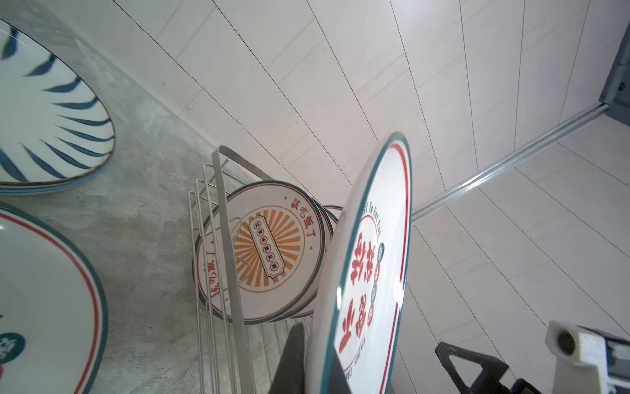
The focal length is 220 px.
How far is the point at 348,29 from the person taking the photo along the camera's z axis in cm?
44.7

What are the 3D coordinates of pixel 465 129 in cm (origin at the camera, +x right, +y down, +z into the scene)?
(50.0, -23.3, 68.0)

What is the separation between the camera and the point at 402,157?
6.14 inches

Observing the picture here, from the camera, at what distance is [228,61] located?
0.44 metres

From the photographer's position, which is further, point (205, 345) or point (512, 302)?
point (512, 302)

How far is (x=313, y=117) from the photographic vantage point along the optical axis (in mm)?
560

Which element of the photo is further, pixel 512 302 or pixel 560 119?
pixel 560 119

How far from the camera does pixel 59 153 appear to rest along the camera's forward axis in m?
0.23

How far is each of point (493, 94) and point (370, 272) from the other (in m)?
0.74

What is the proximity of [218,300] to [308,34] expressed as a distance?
0.48 meters

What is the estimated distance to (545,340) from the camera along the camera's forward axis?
236 millimetres

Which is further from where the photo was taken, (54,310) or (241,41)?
(241,41)

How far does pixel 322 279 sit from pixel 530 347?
0.87 m

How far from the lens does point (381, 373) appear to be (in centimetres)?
19.1

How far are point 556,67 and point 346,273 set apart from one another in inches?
36.60

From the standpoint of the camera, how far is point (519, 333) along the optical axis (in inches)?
24.26

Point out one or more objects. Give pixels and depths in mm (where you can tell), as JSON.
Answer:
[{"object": "teal-rimmed plate", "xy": [41, 289]}, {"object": "white plate", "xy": [371, 273], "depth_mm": 171}, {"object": "black-striped plate", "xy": [45, 112], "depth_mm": 237}]

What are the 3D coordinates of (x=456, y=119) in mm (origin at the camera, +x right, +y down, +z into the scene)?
(451, -250, 649)
